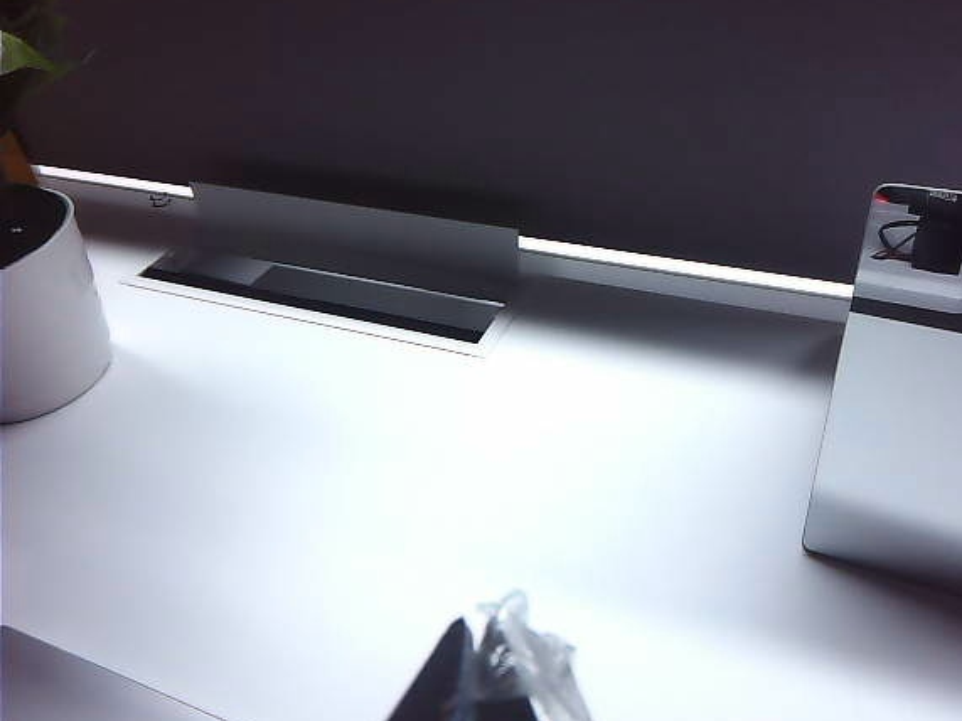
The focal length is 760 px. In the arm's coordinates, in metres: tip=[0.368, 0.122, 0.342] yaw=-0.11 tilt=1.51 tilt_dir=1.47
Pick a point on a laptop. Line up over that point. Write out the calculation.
Laptop: pixel (59, 688)
Going straight down, the gripper lands: below the image
Gap right in the image ≈ -0.282 m
Gap up in the image ≈ 0.163 m
Image right, in the arm's axes = (cos(yaw), sin(yaw)) = (cos(-0.11), sin(-0.11)) = (0.994, -0.110)
Image up, in the arm's axes = (-sin(yaw), cos(yaw)) = (0.110, 0.994)
Move = gap right * image right + gap up * image up = -0.282 * (0.994, -0.110) + 0.163 * (0.110, 0.994) = (-0.262, 0.193) m
Target = tip + move = (0.368, 0.122) + (-0.262, 0.193) = (0.106, 0.315) m
Distance to move = sqrt((-0.262)^2 + 0.193^2) = 0.325 m
Lined up already (within 0.02 m)? 0.325 >= 0.02, so no
